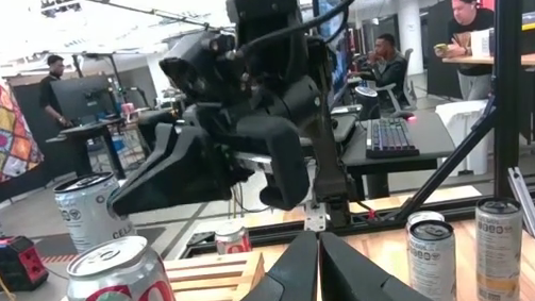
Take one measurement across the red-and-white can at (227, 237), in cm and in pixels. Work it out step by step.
Real size ≈ 6.1 cm
Edges: (215, 240), (247, 235)
Apparent size = √((247 − 215)² + (240 − 235)²) = 32 px
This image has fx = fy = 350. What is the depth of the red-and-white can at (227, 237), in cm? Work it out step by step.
Depth = focal length × real size / apparent size = 350 × 6.1 / 32 = 66.7 cm
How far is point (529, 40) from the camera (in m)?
2.337
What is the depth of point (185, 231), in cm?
311.9
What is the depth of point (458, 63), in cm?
310.4
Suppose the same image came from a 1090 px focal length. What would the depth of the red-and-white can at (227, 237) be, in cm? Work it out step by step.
Depth = focal length × real size / apparent size = 1090 × 6.1 / 32 = 207.8 cm
